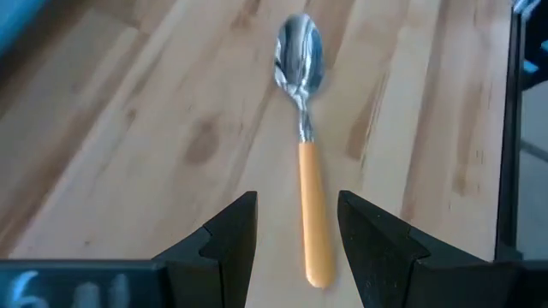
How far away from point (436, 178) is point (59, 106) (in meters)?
0.281

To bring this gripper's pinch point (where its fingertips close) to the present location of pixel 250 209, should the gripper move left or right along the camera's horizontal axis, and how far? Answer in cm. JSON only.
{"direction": "left", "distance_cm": 1.8}

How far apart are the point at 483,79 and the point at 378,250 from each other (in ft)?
0.993

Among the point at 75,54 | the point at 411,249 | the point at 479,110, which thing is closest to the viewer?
the point at 411,249

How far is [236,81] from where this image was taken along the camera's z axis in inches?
8.04

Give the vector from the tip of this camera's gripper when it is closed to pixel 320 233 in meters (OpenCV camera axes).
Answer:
(0.020, 0.033, 0.076)

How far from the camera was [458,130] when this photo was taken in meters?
0.257

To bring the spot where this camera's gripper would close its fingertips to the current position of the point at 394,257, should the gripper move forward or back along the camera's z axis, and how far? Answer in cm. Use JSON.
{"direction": "back", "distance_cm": 4.3}

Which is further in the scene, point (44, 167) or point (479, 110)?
point (479, 110)

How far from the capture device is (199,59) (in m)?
0.201

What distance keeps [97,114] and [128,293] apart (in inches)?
6.71

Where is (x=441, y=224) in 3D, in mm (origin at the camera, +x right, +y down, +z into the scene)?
(135, 55, 224)

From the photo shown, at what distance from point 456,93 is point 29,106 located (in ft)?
1.120

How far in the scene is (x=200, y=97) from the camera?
193mm

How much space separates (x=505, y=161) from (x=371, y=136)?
150 millimetres

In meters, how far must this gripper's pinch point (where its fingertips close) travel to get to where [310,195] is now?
0.083

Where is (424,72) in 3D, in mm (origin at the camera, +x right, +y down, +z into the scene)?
(142, -81, 264)

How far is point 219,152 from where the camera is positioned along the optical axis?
7.37 inches

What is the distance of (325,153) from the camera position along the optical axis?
21.0cm

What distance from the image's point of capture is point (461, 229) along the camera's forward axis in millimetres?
228

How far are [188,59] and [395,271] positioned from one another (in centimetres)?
18.8

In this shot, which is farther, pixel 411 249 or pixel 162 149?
pixel 162 149

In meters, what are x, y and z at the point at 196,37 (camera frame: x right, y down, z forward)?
(-0.059, -0.088, 0.204)

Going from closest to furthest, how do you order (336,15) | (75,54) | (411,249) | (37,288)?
(37,288) < (411,249) < (75,54) < (336,15)

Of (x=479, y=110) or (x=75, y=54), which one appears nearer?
(x=75, y=54)

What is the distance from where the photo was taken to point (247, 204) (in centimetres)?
9.0

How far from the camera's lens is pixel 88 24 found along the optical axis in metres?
0.184
